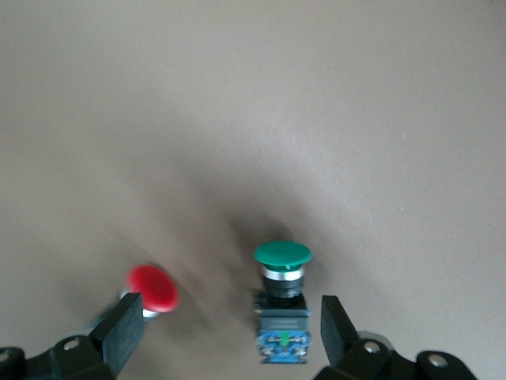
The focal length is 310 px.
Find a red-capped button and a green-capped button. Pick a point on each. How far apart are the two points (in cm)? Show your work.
Red-capped button: at (148, 280), depth ≈ 21.0 cm
Green-capped button: at (281, 256), depth ≈ 19.7 cm
Difference in the image plane ≈ 9.3 cm
Depth difference = 21.0 − 19.7 = 1.3 cm
Total distance = √(difference in the image plane² + depth difference²) = √(9.3² + 1.3²) = 9.4 cm
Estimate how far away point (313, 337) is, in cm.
23.0
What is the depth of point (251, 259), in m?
0.228
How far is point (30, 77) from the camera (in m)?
0.226
